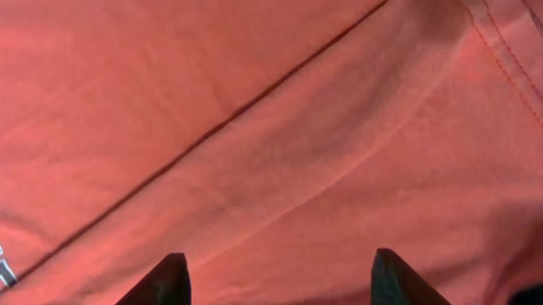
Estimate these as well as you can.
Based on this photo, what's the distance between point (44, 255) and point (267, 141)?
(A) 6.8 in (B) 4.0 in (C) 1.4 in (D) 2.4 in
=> (A) 6.8 in
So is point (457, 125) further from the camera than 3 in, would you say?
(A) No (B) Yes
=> (B) Yes
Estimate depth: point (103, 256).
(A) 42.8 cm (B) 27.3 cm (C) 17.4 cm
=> (B) 27.3 cm
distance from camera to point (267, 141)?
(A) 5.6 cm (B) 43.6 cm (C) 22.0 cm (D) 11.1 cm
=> (C) 22.0 cm
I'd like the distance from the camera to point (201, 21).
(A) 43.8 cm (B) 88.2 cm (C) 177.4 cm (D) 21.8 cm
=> (D) 21.8 cm
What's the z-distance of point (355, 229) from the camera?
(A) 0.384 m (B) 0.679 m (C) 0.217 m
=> (C) 0.217 m
